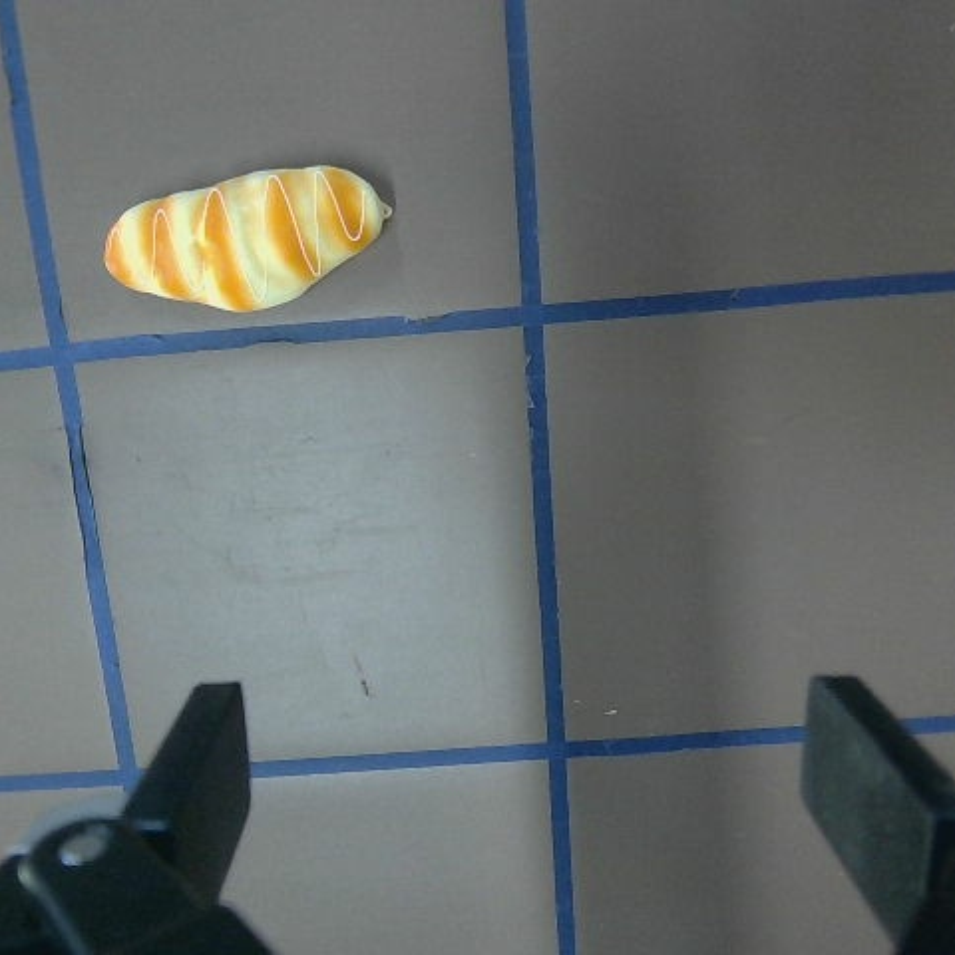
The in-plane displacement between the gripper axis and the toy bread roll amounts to 4.6 in to the left and 3.4 in up.
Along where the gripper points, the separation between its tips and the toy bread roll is 11.3 in.
